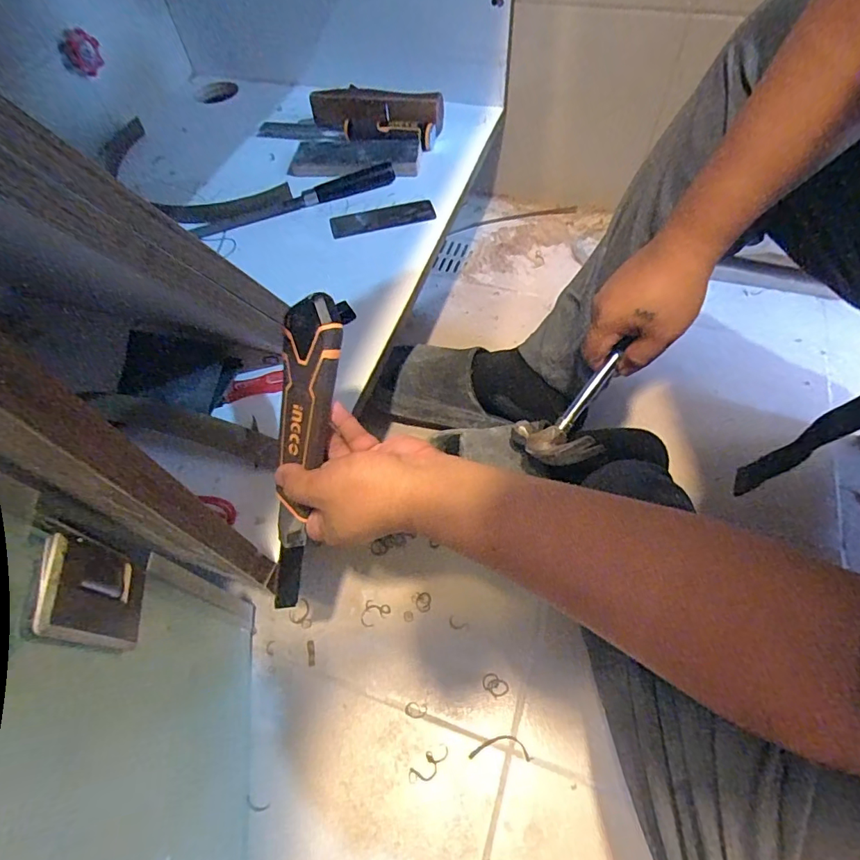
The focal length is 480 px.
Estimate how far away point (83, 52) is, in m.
0.68
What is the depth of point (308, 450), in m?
0.36
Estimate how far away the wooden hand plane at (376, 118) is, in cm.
71.1
